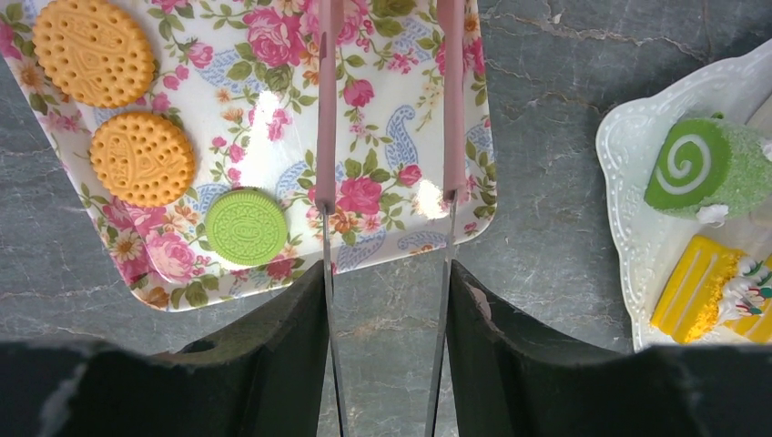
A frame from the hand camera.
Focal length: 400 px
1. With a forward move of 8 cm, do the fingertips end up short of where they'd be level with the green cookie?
No.
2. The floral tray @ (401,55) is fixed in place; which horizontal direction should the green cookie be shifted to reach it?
Right.
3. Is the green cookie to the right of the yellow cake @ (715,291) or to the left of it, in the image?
Left.
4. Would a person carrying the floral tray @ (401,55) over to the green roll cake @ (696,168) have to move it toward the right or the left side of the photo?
Right.
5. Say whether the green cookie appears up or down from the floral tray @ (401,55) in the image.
Down.
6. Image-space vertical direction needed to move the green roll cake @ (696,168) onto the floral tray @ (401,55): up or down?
Up.
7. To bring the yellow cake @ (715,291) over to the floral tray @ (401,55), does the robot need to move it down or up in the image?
Up.
